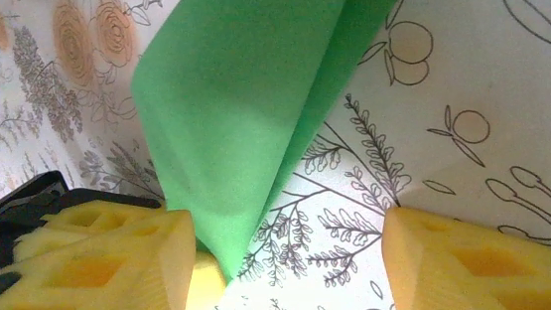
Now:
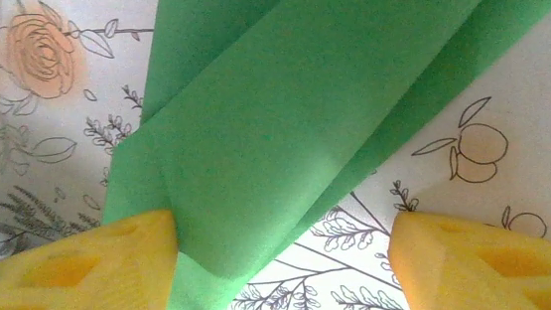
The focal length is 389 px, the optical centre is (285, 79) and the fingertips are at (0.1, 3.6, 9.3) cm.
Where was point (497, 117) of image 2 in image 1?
[417, 11]
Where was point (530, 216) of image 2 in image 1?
[471, 113]
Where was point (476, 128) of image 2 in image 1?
[401, 27]
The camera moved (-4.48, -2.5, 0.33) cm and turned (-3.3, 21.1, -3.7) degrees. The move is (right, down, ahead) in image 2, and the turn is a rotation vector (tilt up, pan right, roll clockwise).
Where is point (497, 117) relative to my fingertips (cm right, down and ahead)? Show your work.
Same point in image 1: (417, 11)
Lens distortion: small
With the camera's turn undone = (417, 11) rotated by (3.3, -21.1, 3.7) degrees = (274, -4)
Disparity in x = 274 - 497 = -223 px
Pixels from centre = 274 - 285 = -11 px
Depth = (focal length × move right - pixels from centre × move ahead) / disparity = (389 × (-4.48) - (-11) × 0.33) / (-223) = (-1742.72 - (-3.63)) / (-223) = -1739.09 / (-223) = 7.8 cm
Right of the camera = (x - centre x) × depth / focal length = (497 - 285) × 7.8 / 389 = 4.3 cm
Down from the camera = (y - centre y) × depth / focal length = (117 - 79) × 7.8 / 389 = 0.8 cm
Offset = (right, down, depth) - fingertips = (4.3, 0.8, 7.8) - (0.1, 3.6, 9.3) = (4.2, -2.8, -1.5) cm
If I closed now, would that point be between the fingertips? no
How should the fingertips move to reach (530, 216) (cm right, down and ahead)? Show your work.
Same point in image 1: (471, 113)
Lens distortion: small
With the camera's turn undone = (471, 113) rotated by (3.3, -21.1, 3.7) degrees = (313, 95)
Disparity in x = 313 - 530 = -217 px
Pixels from centre = 313 - 285 = 28 px
Depth = (focal length × move right - pixels from centre × move ahead) / disparity = (389 × (-4.48) - 28 × 0.33) / (-217) = (-1742.72 - 9.24) / (-217) = -1751.96 / (-217) = 8.1 cm
Right of the camera = (x - centre x) × depth / focal length = (530 - 285) × 8.1 / 389 = 5.1 cm
Down from the camera = (y - centre y) × depth / focal length = (216 - 79) × 8.1 / 389 = 2.9 cm
Offset = (right, down, depth) - fingertips = (5.1, 2.9, 8.1) - (0.1, 3.6, 9.3) = (5.0, -0.7, -1.2) cm
If I closed now, would that point be between the fingertips? no
